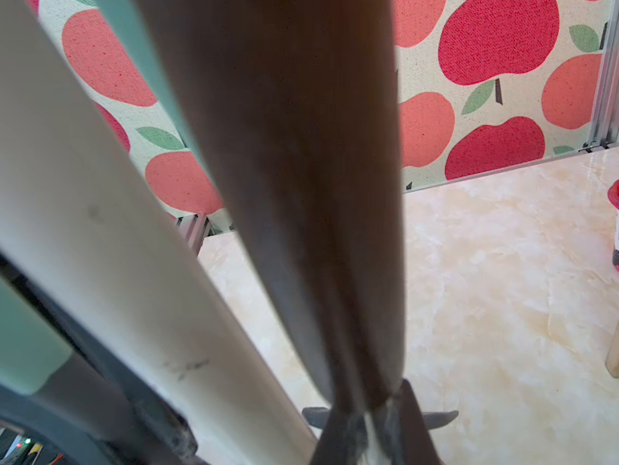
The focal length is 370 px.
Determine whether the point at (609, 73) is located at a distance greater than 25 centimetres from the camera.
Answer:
Yes.
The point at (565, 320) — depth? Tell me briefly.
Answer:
Roughly 36.3 centimetres from the viewpoint.
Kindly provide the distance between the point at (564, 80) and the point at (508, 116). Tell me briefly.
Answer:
approx 10.1 centimetres
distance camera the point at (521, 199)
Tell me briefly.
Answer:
50.0 centimetres, roughly.
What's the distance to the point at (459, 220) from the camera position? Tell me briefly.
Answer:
Depth: 51.0 centimetres.
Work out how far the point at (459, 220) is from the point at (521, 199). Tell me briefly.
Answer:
It comes to 10.0 centimetres.
